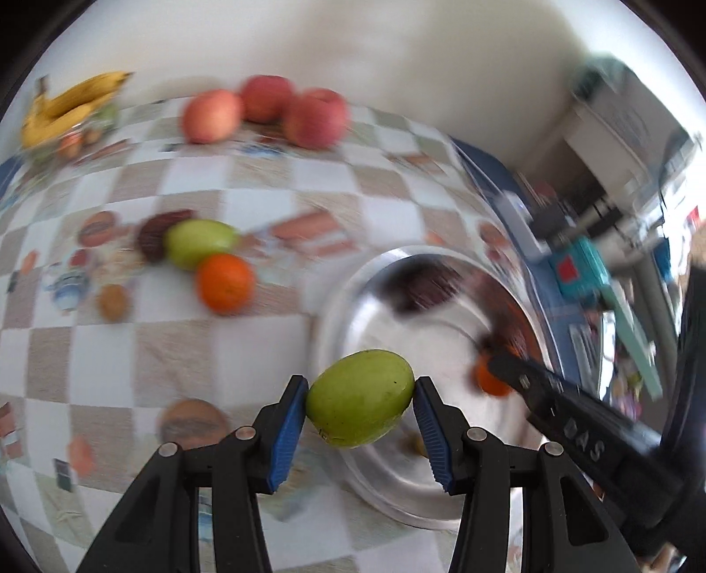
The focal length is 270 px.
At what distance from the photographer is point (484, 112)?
1.308ft

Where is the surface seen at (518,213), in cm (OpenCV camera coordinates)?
(25.4, -15.3, 35.4)

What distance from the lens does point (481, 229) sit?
311 mm

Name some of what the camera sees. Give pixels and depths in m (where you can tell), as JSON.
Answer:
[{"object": "dark date", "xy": [155, 234], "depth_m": 0.152}, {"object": "green fruit", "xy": [360, 397], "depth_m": 0.100}, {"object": "small brown nut", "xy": [113, 302]}, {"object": "steel bowl", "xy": [349, 309], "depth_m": 0.188}]

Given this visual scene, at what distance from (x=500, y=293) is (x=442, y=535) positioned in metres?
0.236

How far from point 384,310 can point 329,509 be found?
0.160 meters

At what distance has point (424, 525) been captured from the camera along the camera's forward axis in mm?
131

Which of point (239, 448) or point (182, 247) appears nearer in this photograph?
point (239, 448)

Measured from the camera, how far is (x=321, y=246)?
225 millimetres

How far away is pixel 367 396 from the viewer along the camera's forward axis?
101 millimetres

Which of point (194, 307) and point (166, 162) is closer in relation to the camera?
point (194, 307)

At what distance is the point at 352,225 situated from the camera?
0.243m

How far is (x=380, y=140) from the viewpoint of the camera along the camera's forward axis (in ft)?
1.124

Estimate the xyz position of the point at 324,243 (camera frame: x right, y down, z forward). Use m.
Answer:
(-0.028, -0.057, 0.227)

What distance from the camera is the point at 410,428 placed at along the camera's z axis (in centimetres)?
19.1

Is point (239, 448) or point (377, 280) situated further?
point (377, 280)

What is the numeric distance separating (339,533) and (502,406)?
188 millimetres

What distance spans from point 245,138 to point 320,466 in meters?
0.344
